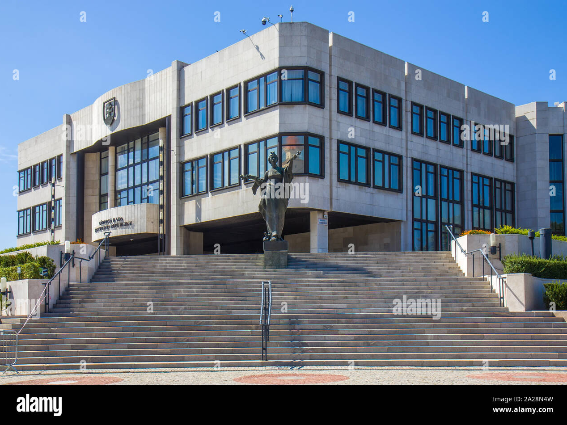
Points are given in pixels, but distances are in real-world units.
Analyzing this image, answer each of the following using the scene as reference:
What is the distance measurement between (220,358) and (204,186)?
20.0 meters

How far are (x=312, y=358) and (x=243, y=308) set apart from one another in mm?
3986

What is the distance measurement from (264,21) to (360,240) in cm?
1332

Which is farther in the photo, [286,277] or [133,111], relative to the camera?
[133,111]

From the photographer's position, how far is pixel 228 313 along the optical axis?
18191 millimetres

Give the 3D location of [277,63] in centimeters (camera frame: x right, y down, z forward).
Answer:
(-29, -723, 3044)

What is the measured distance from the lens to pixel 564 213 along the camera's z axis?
41.5m

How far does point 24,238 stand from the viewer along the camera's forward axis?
5079cm

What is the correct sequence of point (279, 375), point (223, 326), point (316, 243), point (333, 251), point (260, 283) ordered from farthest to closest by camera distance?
point (333, 251)
point (316, 243)
point (260, 283)
point (223, 326)
point (279, 375)

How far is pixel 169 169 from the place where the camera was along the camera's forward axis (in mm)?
36921

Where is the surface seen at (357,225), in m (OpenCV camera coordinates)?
(4.25, 0.78, 36.37)

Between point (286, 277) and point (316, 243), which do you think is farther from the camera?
point (316, 243)

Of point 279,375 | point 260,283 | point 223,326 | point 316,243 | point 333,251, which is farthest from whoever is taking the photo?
point 333,251

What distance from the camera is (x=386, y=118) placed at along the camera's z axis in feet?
111

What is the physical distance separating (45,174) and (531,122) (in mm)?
35817

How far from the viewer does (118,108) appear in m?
40.0

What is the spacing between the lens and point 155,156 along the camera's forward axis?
129 ft

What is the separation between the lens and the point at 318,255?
23.6 m

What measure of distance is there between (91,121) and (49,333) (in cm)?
2876

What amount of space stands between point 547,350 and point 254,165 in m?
19.0

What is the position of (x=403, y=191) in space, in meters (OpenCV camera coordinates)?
(6.56, -1.13, 34.49)

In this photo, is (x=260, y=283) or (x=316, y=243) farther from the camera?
(x=316, y=243)
